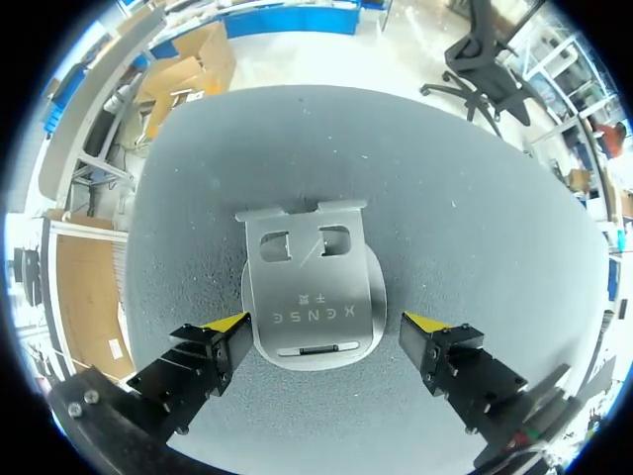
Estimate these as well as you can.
Q1. Estimate depth: the metal phone stand at pixel (311, 281). Roughly is fine. Write numbers in words.
A1. Ten centimetres.

Q2. Estimate depth: the table at pixel (476, 197). Roughly is fine. Write numbers in words.
A2. Thirteen centimetres.

Q3. Estimate depth: the point at (229, 202). Roughly is fine. Write numbers in words.
A3. Twelve centimetres.

Q4. Estimate depth: the point at (442, 259). Roughly is fine. Write numbers in words.
A4. Twelve centimetres.

Q5. Estimate depth: the point at (157, 241). Roughly is fine. Write numbers in words.
A5. Twelve centimetres.

Q6. Estimate depth: the point at (483, 243). Roughly is fine. Write numbers in words.
A6. Thirteen centimetres.

